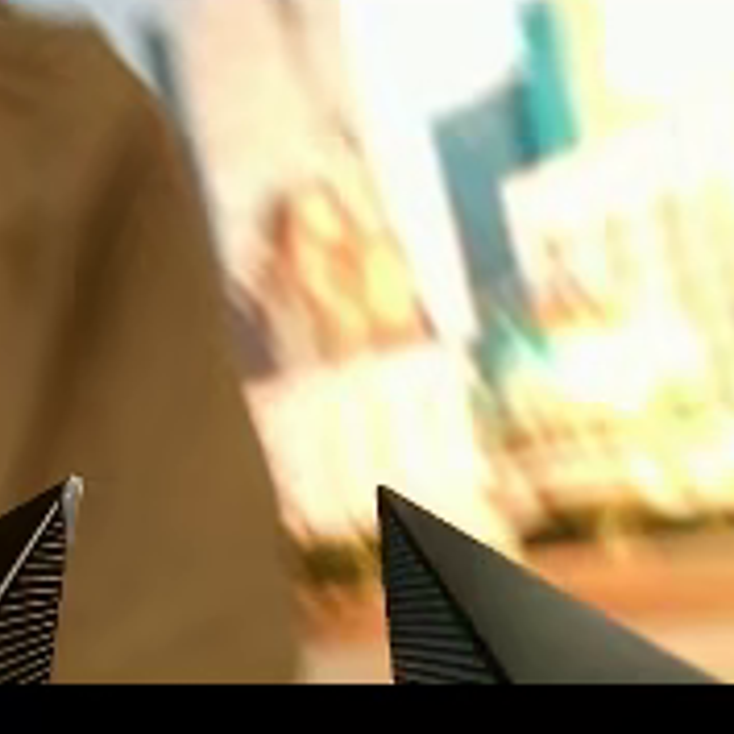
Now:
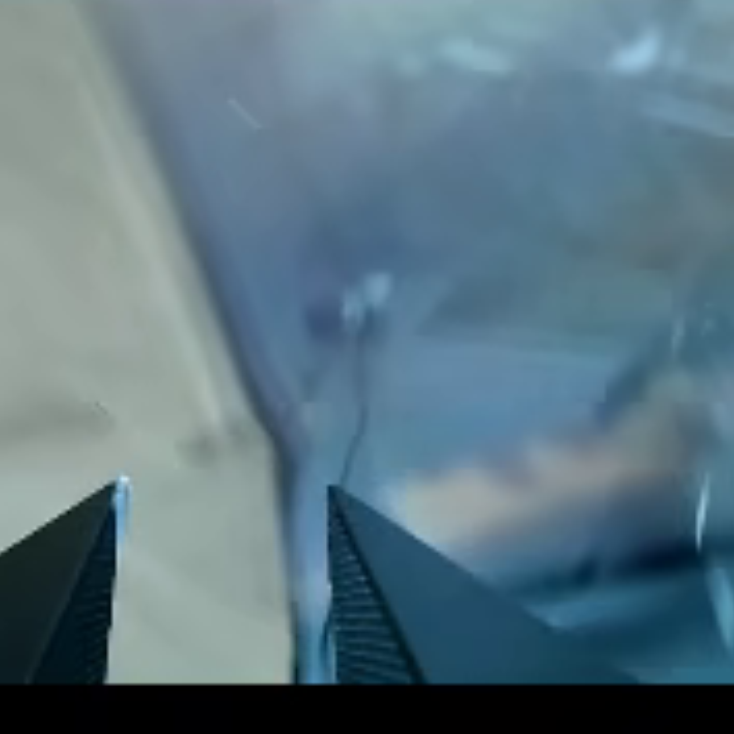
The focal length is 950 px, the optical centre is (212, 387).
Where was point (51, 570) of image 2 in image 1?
on the gripper
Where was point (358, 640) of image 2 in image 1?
on the gripper
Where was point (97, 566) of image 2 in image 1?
on the gripper
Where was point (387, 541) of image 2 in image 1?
on the gripper
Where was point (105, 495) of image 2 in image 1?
on the gripper
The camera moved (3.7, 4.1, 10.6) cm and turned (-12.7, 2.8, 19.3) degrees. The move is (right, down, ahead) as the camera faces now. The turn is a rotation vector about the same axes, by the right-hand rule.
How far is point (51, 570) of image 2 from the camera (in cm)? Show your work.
In image 1: it moves with the camera, so can't triangulate
Depth by eye ≈ 15.3 cm
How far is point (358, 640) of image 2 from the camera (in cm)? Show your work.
In image 1: it moves with the camera, so can't triangulate
Depth by eye ≈ 17.0 cm
